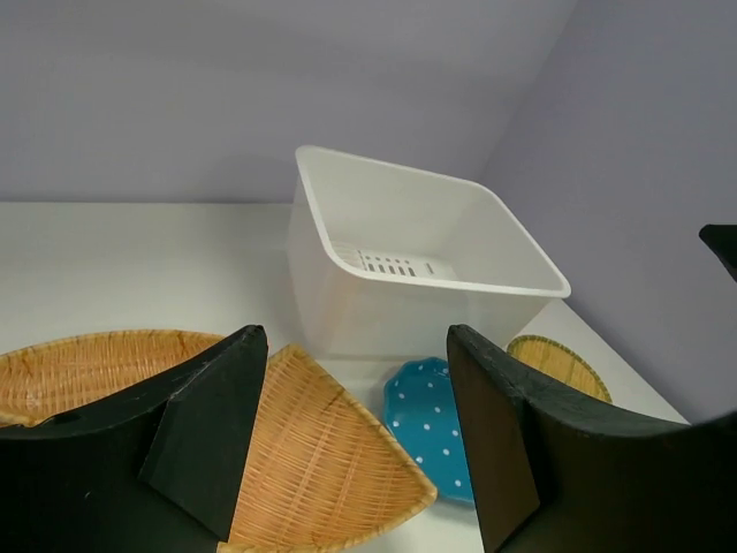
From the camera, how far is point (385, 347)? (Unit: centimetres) 57.3 centimetres
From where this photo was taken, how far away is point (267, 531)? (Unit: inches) 14.9 inches
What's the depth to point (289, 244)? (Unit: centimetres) 67.0 centimetres
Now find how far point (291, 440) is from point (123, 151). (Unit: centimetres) 45.8 centimetres
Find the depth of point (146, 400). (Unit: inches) 3.3 inches
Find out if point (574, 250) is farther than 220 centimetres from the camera no
